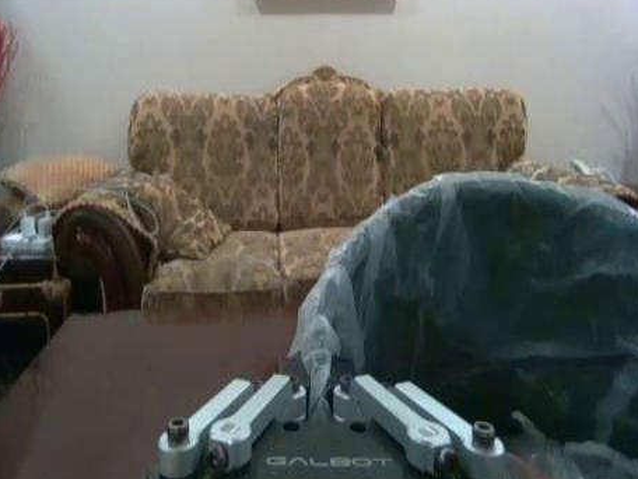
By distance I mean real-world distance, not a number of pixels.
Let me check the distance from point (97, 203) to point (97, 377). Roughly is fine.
About 0.8 meters, straight-line.
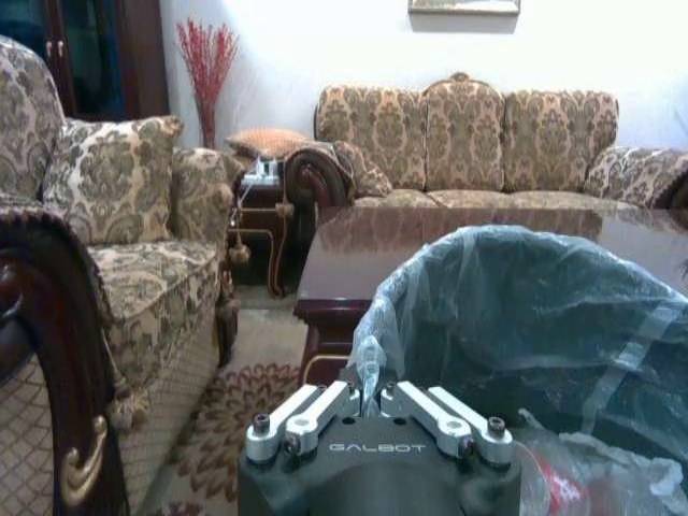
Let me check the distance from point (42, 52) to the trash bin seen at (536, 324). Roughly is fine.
About 3.0 meters, straight-line.
